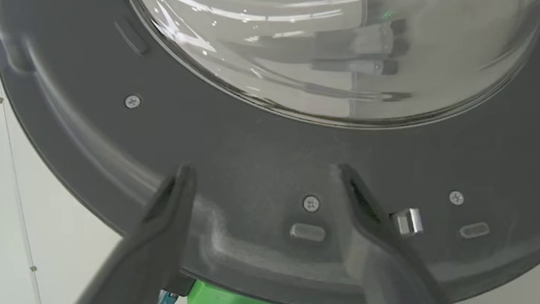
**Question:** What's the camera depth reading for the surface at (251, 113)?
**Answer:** In this image, the depth of the surface at (251, 113) is roughly 17.2 centimetres.

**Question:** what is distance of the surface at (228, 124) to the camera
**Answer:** The distance from the camera to the surface at (228, 124) is 17.1 centimetres.

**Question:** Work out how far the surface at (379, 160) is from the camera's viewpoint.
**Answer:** The depth of the surface at (379, 160) is 17.5 centimetres.

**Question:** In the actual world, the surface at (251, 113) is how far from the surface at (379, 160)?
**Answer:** The surface at (251, 113) and the surface at (379, 160) are 6.4 centimetres apart.

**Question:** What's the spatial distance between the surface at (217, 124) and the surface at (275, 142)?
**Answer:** Measured in 3D, the distance from the surface at (217, 124) to the surface at (275, 142) is 2.9 centimetres.

